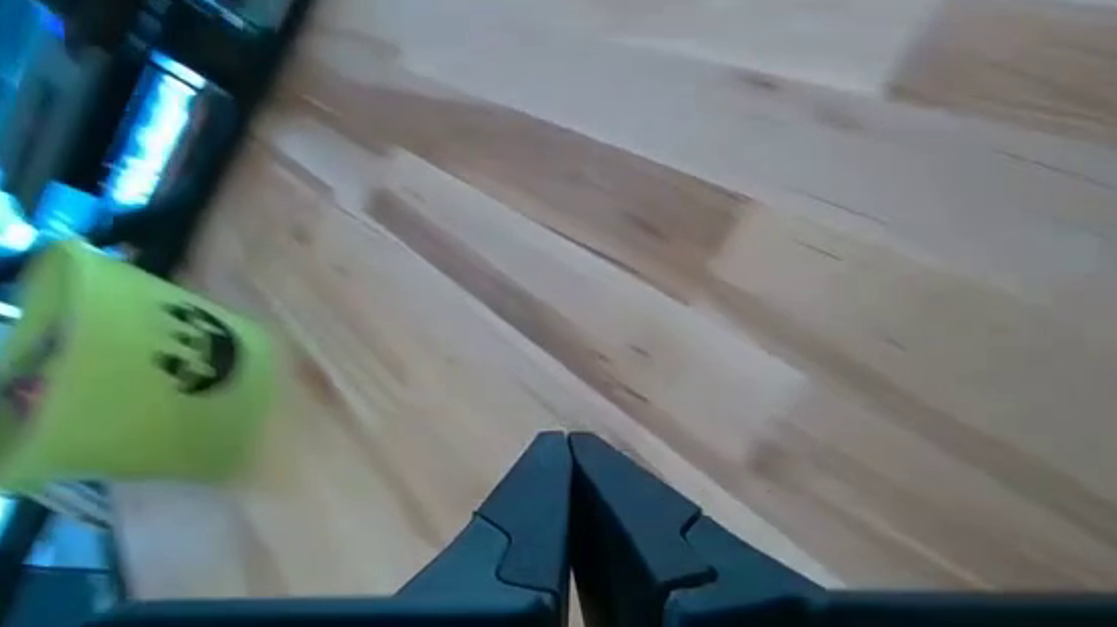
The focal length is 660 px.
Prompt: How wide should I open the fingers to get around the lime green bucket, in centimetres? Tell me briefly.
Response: Probably around 11.5 cm.

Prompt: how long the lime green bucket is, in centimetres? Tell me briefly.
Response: 17.2 cm, roughly.

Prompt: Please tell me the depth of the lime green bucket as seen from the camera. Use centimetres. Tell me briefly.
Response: 34.4 cm, roughly.

